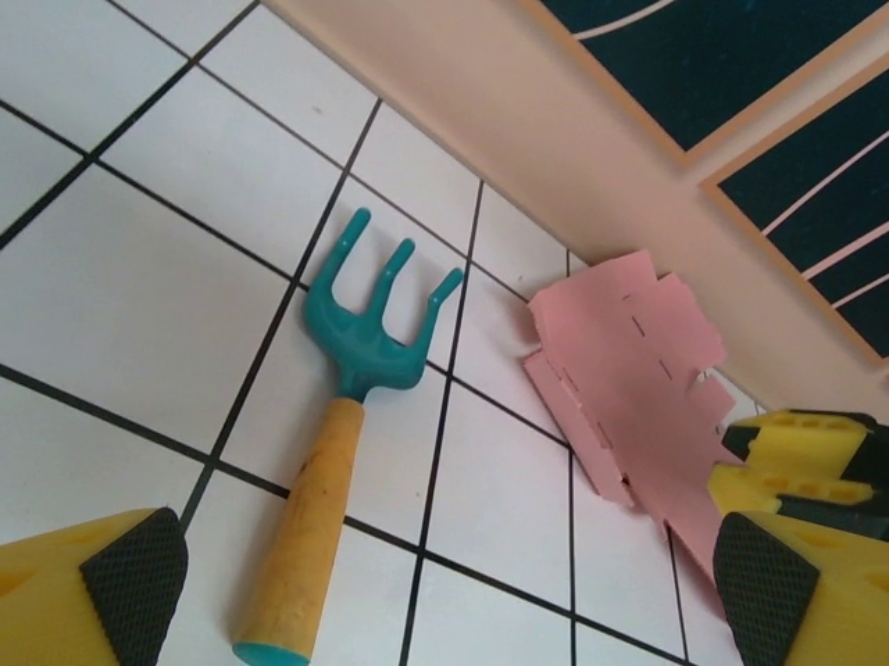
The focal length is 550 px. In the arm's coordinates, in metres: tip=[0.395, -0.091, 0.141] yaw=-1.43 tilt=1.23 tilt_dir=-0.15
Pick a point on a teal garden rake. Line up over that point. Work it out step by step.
Teal garden rake: at (364, 348)
Where the gripper would land: (186, 637)
Gap right in the picture ≈ 0.045 m
Gap up in the picture ≈ 0.130 m
Picture right, in the arm's axes = (cos(yaw), sin(yaw)) = (cos(-1.43), sin(-1.43)) = (0.140, -0.990)
Picture up, in the arm's axes = (-sin(yaw), cos(yaw)) = (0.990, 0.140)
Move = gap right · picture right + gap up · picture up = 0.045 · (0.140, -0.990) + 0.130 · (0.990, 0.140) = (0.135, -0.026) m
Target = tip + move = (0.395, -0.091) + (0.135, -0.026) = (0.530, -0.117) m
Distance to move = √(0.135² + (-0.026)²) = 0.137 m
Lined up before the move (within 0.02 m)? 0.137 ≥ 0.02, so no
